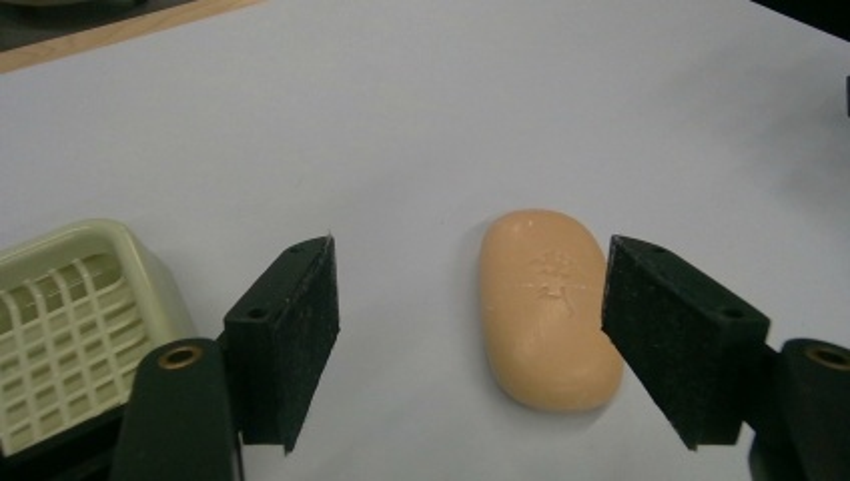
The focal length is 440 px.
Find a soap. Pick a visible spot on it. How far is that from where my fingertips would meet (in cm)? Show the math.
Where the fingertips would meet: at (464, 265), depth ≈ 11.2 cm
Soap: at (546, 305), depth ≈ 16.8 cm
Ahead = object depth - fingertip depth = 16.8 - 11.2 = 5.6 cm
Right of the fingertips ≈ 3.7 cm
Down from the fingertips ≈ 1.9 cm
Distance = √(ahead² + right² + down²) = √(5.6² + 3.7² + 1.9²) = 7.0 cm
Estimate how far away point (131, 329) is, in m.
0.170
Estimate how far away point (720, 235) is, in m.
0.222
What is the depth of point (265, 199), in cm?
22.8
